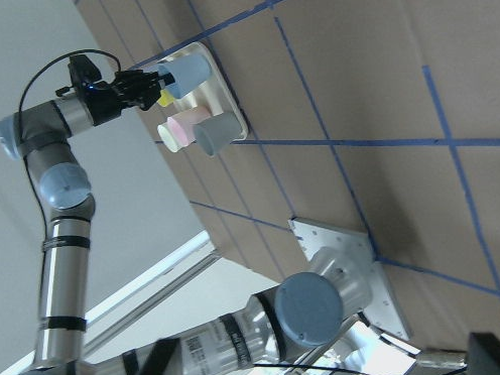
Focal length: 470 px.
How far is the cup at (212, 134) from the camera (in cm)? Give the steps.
Physical span ≈ 10.1 cm
Edge pixels: (198, 143), (238, 121)
Span in the image = sqrt((238 - 198)^2 + (143 - 121)^2) = 46 px
Distance = focal length * physical span / span in the image = 470 * 10.1 / 46 = 103.2 cm
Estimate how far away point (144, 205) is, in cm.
271.0
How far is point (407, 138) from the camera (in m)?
0.629
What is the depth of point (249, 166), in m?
1.071
